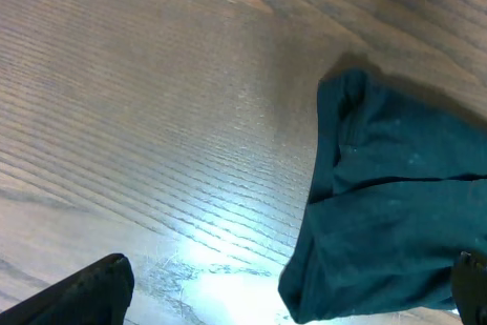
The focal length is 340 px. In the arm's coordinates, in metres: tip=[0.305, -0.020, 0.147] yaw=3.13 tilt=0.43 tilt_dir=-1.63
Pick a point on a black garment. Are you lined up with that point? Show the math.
Black garment: pixel (429, 190)
Where the gripper would land: (287, 190)
Offset right in the picture: about 0.104 m
Offset up in the picture: about 0.002 m
Picture right, in the arm's axes = (cos(yaw), sin(yaw)) = (cos(3.13), sin(3.13)) = (-1.000, 0.012)
Picture up, in the arm's axes = (-sin(yaw), cos(yaw)) = (-0.012, -1.000)
Move = offset right * picture right + offset up * picture up = 0.104 * (-1.000, 0.012) + 0.002 * (-0.012, -1.000) = (-0.104, -0.001) m
New position = tip + move = (0.305, -0.020) + (-0.104, -0.001) = (0.201, -0.021) m
Length of the move = sqrt((-0.104)^2 + (-0.001)^2) = 0.104 m
Lined up (within 0.02 m)? 0.104 >= 0.02, so no
